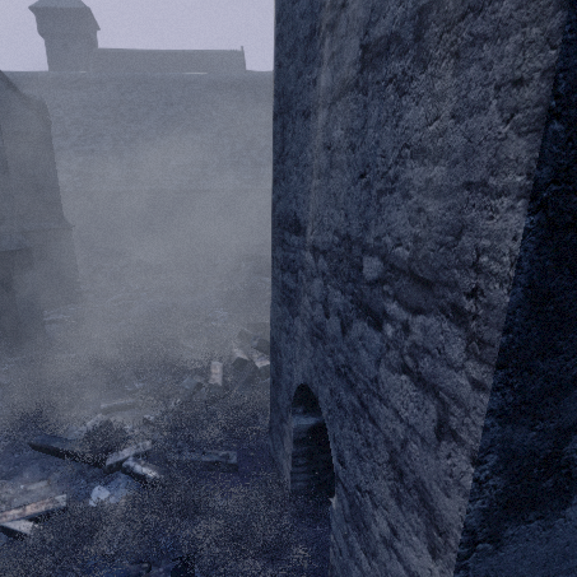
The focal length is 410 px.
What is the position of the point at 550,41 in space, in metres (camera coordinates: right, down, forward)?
(0.64, -0.60, 1.15)

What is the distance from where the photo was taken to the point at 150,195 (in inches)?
777

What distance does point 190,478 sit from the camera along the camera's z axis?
4590 millimetres

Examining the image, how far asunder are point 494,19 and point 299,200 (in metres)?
2.12

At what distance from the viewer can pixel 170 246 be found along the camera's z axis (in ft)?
67.5

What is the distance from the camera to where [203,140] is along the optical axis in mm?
21885

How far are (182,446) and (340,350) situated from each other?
11.4 ft

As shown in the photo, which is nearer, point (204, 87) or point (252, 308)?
point (252, 308)

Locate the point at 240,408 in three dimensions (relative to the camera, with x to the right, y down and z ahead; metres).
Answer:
(-0.72, 1.74, 5.71)

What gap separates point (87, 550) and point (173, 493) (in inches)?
39.2

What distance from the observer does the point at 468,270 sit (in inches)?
57.1

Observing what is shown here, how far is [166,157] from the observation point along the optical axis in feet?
68.3

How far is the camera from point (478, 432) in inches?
55.3

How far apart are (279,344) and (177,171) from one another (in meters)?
18.2

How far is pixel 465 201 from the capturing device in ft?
4.80

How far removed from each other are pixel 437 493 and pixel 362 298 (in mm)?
1008

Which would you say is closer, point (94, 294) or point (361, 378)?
point (361, 378)

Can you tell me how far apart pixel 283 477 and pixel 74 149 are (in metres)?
21.0

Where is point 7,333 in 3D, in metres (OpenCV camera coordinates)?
(-5.62, 0.89, 7.46)

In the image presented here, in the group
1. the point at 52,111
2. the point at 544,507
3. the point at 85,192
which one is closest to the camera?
the point at 544,507

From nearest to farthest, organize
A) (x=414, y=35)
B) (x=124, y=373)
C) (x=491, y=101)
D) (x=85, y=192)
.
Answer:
(x=491, y=101), (x=414, y=35), (x=124, y=373), (x=85, y=192)

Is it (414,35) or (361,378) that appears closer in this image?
(414,35)

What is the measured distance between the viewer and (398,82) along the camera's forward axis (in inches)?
73.7
